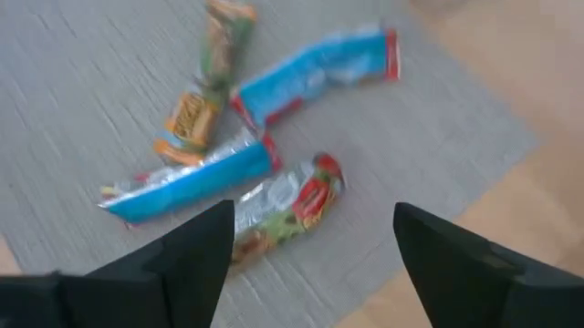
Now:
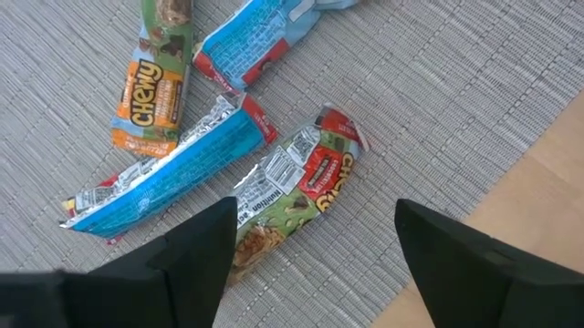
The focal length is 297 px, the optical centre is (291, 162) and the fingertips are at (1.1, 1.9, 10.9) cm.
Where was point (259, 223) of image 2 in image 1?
[257, 229]
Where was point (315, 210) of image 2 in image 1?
[301, 227]
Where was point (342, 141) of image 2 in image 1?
[330, 178]
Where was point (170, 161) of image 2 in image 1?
[197, 170]
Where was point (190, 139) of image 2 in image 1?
[216, 157]
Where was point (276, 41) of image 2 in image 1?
[294, 97]
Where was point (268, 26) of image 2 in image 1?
[291, 86]
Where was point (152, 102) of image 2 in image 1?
[193, 124]
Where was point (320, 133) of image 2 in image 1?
[315, 169]
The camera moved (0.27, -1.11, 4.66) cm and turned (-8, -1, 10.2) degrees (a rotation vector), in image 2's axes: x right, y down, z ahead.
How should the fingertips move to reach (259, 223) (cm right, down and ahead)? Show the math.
Same point in image 1: (257, 229)
Lens distortion: small
Corrected for the turn = (257, 229) rotated by (8, 1, -10.2) degrees = (271, 191)
Shift in y = 191 - 223 = -32 px
Pixels from centre = 191 - 162 = 29 px
Depth = (focal length * move down - pixels from centre * move ahead) / shift = (297 * (-1.11) - 29 * 4.66) / (-32) = (-329.67 - 135.14) / (-32) = -464.81 / (-32) = 14.5 cm
Right of the camera = (x - centre x) * depth / focal length = (259 - 291) * 14.5 / 297 = -1.6 cm
Down from the camera = (y - centre y) * depth / focal length = (223 - 162) * 14.5 / 297 = 3.0 cm
From the fingertips = (right, down, depth) - fingertips = (-1.6, 3.0, 14.5) - (1.1, 1.9, 10.9) = (-2.7, 1.1, 3.6) cm
Between the fingers? no
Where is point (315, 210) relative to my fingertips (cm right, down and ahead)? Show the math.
Same point in image 1: (301, 227)
Lens distortion: small
Corrected for the turn = (301, 227) rotated by (8, 1, -10.2) degrees = (313, 182)
Shift in y = 182 - 210 = -28 px
Pixels from centre = 182 - 162 = 20 px
Depth = (focal length * move down - pixels from centre * move ahead) / shift = (297 * (-1.11) - 20 * 4.66) / (-28) = (-329.67 - 93.2) / (-28) = -422.87 / (-28) = 15.1 cm
Right of the camera = (x - centre x) * depth / focal length = (315 - 291) * 15.1 / 297 = 1.2 cm
Down from the camera = (y - centre y) * depth / focal length = (210 - 162) * 15.1 / 297 = 2.4 cm
From the fingertips = (right, down, depth) - fingertips = (1.2, 2.4, 15.1) - (1.1, 1.9, 10.9) = (0.1, 0.5, 4.2) cm
Between the fingers? no
